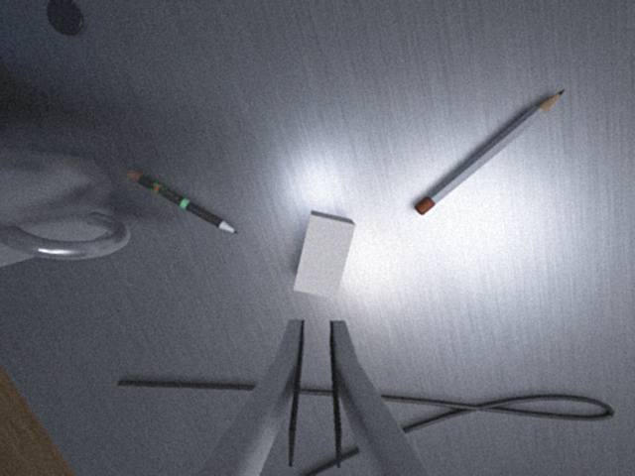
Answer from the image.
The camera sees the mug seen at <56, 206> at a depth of 0.157 m.
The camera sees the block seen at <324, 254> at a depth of 0.189 m.
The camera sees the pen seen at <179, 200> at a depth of 0.197 m.
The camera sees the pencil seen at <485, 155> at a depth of 0.187 m.
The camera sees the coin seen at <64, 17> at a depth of 0.174 m.
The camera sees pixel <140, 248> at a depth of 0.214 m.
